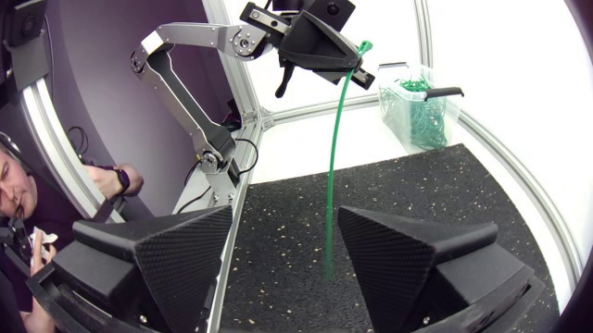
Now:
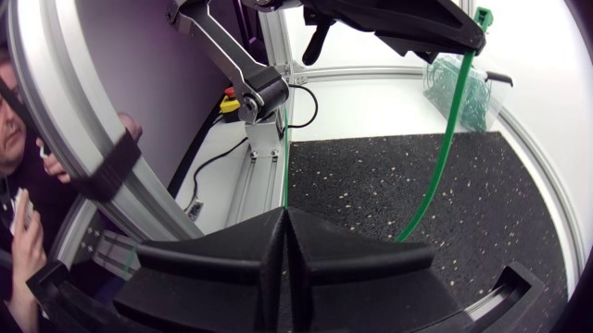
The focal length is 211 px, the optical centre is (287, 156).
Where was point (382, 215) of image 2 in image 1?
[310, 244]
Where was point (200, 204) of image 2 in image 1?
hidden
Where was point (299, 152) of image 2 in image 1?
[253, 193]
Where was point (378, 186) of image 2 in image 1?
[312, 218]
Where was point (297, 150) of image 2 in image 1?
[252, 191]
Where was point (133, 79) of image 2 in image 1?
[131, 126]
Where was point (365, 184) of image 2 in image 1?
[301, 217]
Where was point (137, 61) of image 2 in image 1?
[133, 109]
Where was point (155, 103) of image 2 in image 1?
[153, 147]
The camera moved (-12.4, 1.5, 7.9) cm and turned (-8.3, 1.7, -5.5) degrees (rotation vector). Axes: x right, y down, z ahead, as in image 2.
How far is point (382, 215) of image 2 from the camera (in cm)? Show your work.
Same point in image 1: (310, 244)
Lens distortion: too large to triangulate
Depth by eye ≈ 28.2 cm
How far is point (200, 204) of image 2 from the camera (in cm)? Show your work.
Same point in image 1: hidden, so can't triangulate
Depth by eye ≈ 36.0 cm
